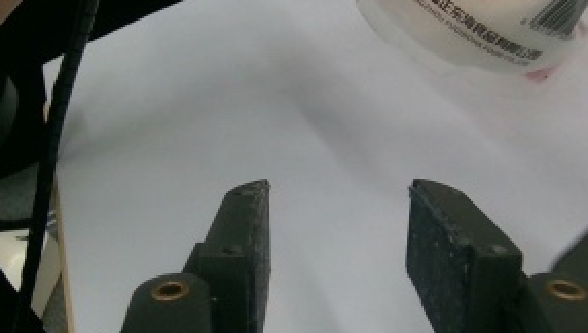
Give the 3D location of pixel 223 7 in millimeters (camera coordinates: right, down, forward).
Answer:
(-61, -136, 394)

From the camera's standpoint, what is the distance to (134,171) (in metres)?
0.287

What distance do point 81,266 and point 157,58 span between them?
0.186 meters

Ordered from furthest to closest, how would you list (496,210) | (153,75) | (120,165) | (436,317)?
(153,75), (120,165), (496,210), (436,317)

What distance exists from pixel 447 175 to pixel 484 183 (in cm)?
1.8

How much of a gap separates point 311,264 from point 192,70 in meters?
0.198

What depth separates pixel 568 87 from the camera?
23.9cm

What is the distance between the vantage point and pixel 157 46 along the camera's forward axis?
38.0 centimetres

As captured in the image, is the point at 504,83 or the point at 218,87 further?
the point at 218,87

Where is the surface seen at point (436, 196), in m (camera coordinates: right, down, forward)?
(0.030, 0.006, 0.092)

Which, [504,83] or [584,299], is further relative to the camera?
[504,83]

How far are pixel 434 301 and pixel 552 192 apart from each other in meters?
0.146

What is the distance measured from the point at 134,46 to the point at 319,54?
0.567ft

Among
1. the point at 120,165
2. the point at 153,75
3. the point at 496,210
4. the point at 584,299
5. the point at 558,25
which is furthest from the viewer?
the point at 153,75

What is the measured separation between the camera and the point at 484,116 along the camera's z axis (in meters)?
0.241

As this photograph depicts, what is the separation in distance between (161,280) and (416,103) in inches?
8.47

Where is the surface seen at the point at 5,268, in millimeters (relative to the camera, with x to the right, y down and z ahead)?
(-708, 250, 1094)

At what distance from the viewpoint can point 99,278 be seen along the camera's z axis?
0.783ft

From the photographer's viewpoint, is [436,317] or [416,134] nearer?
[436,317]

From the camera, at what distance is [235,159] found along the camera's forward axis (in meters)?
0.269

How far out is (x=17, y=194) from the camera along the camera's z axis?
1344 mm

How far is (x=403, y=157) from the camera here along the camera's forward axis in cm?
23.6

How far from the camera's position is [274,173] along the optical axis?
252 mm
